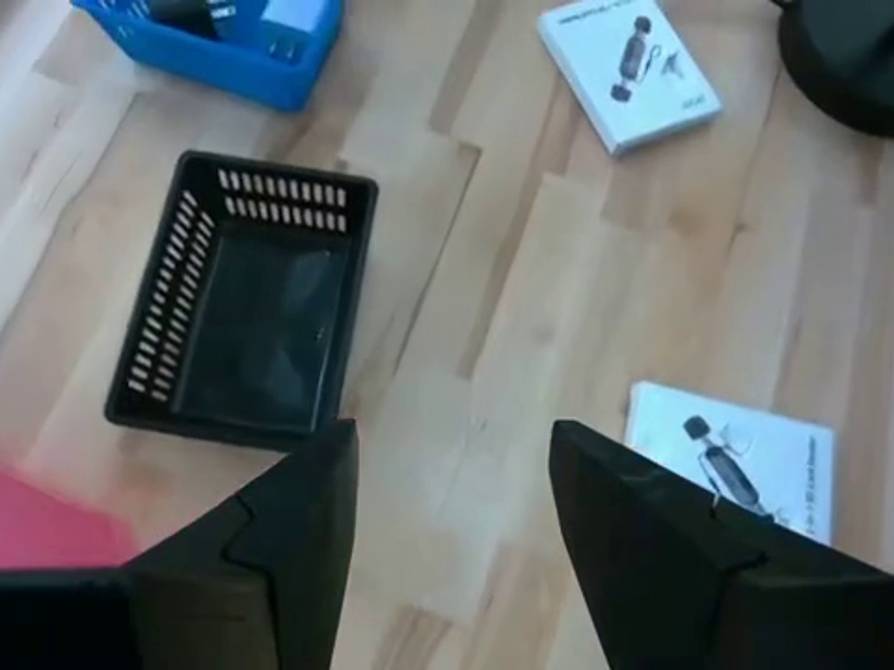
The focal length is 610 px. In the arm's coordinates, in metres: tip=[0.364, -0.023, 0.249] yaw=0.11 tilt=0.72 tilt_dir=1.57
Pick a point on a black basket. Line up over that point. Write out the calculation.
Black basket: at (244, 306)
Where the gripper would land: (379, 532)
Error right in the image ≈ -0.082 m
Error up in the image ≈ 0.129 m
Image right, in the arm's axes = (cos(yaw), sin(yaw)) = (cos(0.11), sin(0.11)) = (0.994, 0.110)
Image up, in the arm's axes = (-sin(yaw), cos(yaw)) = (-0.110, 0.994)
Move = error right × image right + error up × image up = -0.082 × (0.994, 0.110) + 0.129 × (-0.110, 0.994) = (-0.096, 0.119) m
Goal = tip + move = (0.364, -0.023) + (-0.096, 0.119) = (0.268, 0.096) m
Distance to move = √((-0.096)² + 0.119²) = 0.153 m
Already lined up (within 0.02 m)? 0.153 ≥ 0.02, so no
